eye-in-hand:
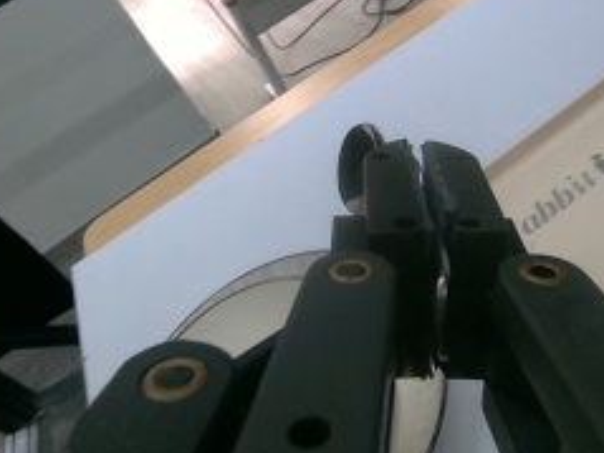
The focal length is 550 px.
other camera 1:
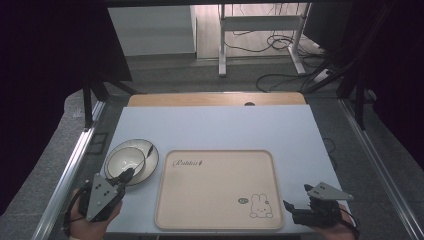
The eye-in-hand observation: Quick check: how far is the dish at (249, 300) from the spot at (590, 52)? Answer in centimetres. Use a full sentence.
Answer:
Measured in 3D, the distance from the dish at (249, 300) to the spot at (590, 52) is 32.4 cm.
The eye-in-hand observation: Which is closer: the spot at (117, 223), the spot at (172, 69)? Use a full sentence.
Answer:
The nearer to the camera, of the spot at (117, 223) and the spot at (172, 69), is the spot at (117, 223).
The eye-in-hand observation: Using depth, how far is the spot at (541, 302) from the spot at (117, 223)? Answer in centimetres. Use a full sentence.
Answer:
From the spot at (541, 302) to the spot at (117, 223) it is 57.5 cm.
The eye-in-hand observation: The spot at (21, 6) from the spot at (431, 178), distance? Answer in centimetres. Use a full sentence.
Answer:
The 3D distance between the spot at (21, 6) and the spot at (431, 178) comes to 183.5 cm.
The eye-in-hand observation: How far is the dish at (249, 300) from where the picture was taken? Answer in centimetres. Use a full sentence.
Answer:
The dish at (249, 300) appears at a camera distance of 27.2 cm.
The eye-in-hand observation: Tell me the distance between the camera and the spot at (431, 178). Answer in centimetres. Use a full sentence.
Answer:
The camera sees the spot at (431, 178) at a depth of 10.9 cm.
